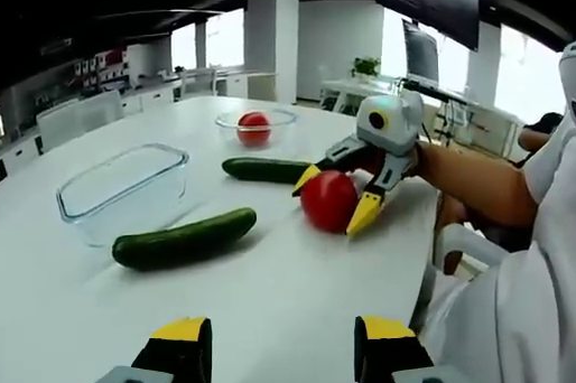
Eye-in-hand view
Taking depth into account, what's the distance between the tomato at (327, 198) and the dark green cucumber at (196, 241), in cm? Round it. Roughly 14 centimetres in a straight line.
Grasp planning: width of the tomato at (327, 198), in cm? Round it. About 6 centimetres across.
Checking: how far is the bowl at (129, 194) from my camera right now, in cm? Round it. The depth is 23 centimetres.
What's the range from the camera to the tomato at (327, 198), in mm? I'd say 247 millimetres.
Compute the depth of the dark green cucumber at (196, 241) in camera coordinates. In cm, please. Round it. The depth is 22 centimetres.
